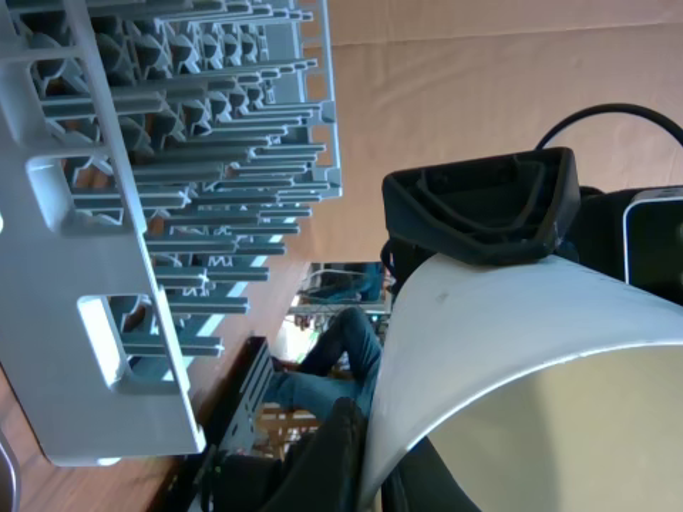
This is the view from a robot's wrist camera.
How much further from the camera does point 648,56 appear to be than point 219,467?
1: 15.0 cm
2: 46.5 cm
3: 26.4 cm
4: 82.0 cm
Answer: 3
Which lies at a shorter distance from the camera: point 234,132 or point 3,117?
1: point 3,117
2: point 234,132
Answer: 1
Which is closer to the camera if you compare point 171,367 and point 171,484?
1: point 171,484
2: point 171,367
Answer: 2
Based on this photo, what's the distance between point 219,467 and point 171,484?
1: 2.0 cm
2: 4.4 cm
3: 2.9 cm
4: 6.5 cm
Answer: 2
